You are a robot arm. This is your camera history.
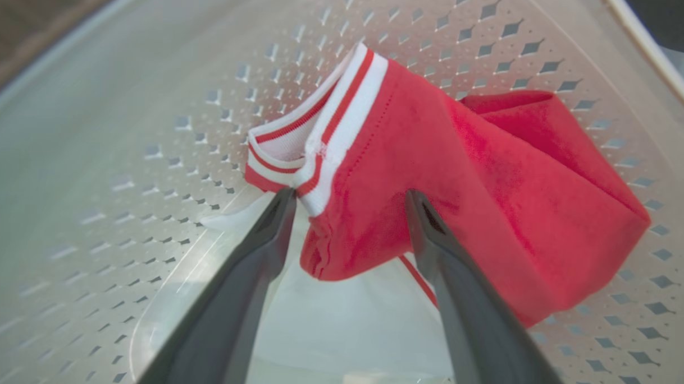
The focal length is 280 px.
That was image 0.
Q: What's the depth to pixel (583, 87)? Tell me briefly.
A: Roughly 11.5 cm from the viewpoint.
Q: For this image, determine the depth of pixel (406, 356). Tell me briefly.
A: I'd estimate 17.1 cm.
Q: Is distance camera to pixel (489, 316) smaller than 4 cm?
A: no
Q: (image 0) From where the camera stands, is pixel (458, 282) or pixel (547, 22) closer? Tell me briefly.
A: I'd say pixel (458, 282).
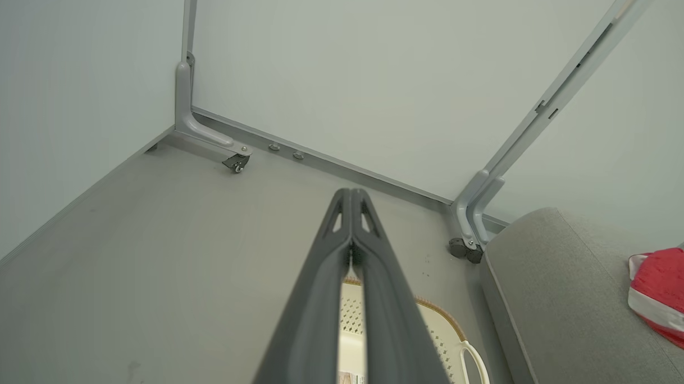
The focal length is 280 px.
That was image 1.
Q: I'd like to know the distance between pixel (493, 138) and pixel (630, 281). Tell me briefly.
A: It comes to 48.9 cm.
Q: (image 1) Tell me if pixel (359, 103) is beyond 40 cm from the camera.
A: yes
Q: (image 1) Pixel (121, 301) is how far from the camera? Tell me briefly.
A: 46.6 cm.
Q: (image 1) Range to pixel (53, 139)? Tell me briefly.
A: Roughly 37.6 cm from the viewpoint.
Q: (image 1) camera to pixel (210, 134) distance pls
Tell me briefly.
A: I'd estimate 73.3 cm.
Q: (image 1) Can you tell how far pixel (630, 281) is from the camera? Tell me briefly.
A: Pixel (630, 281) sits about 46.3 cm away.
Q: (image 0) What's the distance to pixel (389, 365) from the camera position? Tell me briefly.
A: It's about 17.6 cm away.
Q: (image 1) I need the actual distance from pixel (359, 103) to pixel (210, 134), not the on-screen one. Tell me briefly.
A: Close to 41.7 cm.
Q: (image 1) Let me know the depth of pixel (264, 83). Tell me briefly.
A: The depth is 75.9 cm.
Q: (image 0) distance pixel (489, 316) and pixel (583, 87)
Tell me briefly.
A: Somewhere around 11.6 cm.
